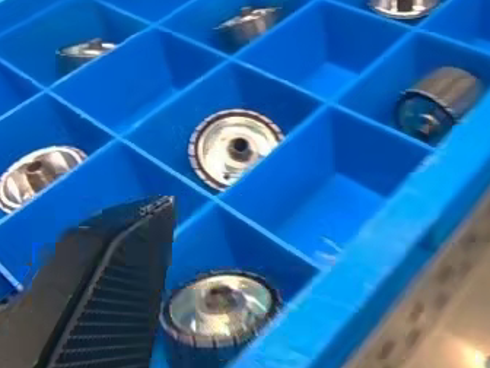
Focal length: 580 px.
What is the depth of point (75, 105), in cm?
25.1
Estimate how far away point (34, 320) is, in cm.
6.2
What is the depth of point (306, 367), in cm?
12.4
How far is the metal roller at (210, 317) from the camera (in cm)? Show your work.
Actual span ≈ 3.5 cm
Endpoints: (168, 360), (253, 275)
Span in the image = √((253 - 168)² + (360 - 275)²) = 120 px
Depth = focal length × actual span / span in the image = 580 × 3.5 / 120 = 16.9 cm
